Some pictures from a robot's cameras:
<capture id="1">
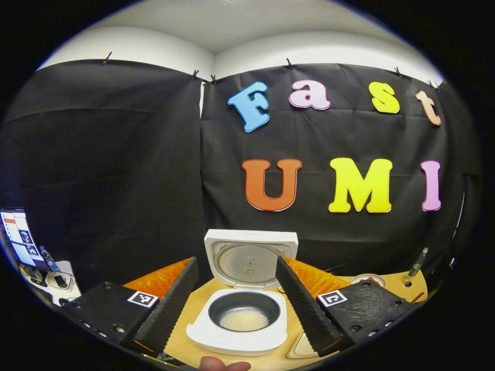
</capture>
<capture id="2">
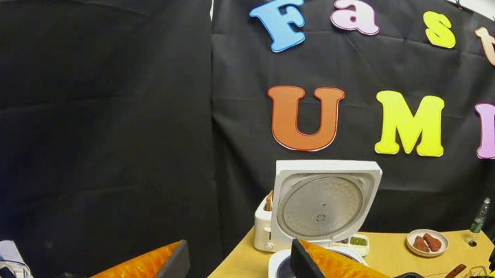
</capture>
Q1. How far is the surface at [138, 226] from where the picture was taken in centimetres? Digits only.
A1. 63.2

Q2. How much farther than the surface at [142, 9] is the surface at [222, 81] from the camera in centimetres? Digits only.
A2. 34.9

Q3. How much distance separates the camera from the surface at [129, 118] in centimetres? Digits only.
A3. 61.5

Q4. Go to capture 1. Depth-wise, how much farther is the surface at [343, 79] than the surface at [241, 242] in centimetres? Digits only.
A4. 24.4

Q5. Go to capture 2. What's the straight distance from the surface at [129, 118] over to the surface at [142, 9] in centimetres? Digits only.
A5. 45.1

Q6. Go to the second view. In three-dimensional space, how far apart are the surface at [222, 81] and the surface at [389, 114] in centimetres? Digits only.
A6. 72.1

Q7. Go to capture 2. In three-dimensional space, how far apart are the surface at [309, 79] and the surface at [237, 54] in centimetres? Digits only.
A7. 34.1

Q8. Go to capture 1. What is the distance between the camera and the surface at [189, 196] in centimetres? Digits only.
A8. 86.7

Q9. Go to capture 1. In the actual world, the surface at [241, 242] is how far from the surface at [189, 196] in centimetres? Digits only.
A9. 60.3

